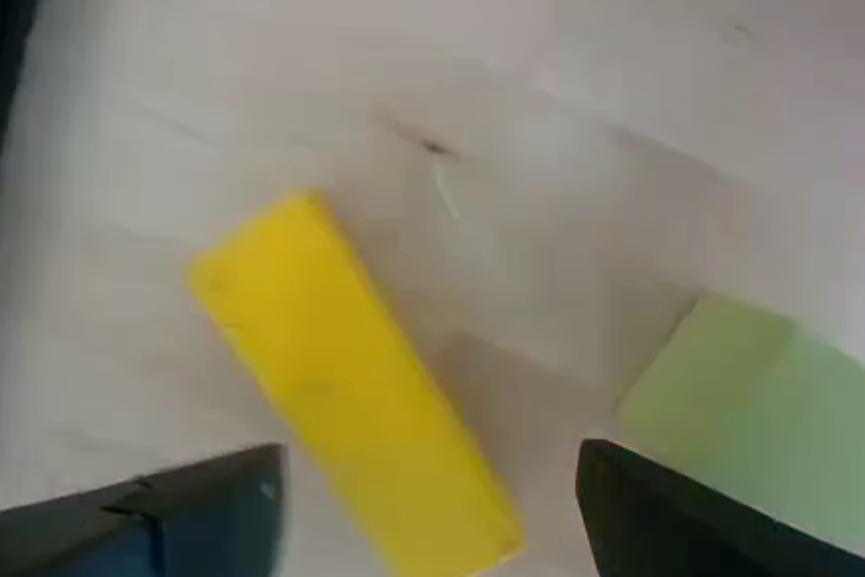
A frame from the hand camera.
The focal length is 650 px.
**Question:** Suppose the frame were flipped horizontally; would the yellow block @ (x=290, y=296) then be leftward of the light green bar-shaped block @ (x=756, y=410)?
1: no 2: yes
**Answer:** 1

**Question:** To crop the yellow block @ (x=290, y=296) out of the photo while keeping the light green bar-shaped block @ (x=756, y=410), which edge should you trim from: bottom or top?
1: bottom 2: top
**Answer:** 2

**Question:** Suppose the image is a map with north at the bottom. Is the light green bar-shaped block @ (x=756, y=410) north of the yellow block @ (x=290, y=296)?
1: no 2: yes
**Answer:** 2

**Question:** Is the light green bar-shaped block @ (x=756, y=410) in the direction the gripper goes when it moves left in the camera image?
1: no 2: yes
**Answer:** 1

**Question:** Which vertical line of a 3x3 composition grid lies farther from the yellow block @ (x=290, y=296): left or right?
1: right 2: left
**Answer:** 1

